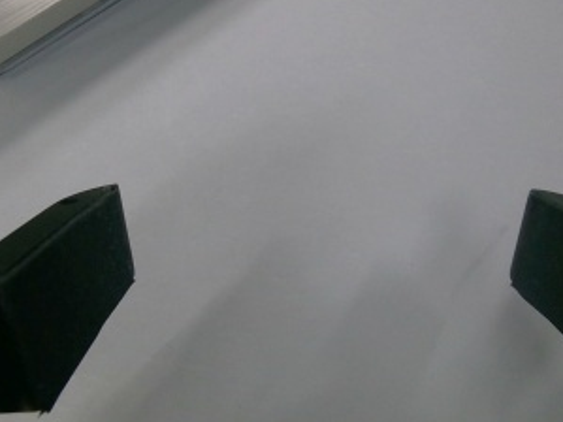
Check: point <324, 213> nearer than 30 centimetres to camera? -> yes
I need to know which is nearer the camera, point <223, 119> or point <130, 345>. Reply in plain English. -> That's point <130, 345>.
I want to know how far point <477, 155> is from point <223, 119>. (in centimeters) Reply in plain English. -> approx 9.6 centimetres
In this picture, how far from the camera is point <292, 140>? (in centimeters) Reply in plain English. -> Estimated at 15.4 centimetres.
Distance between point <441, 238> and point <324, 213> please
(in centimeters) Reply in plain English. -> Somewhere around 3.8 centimetres.
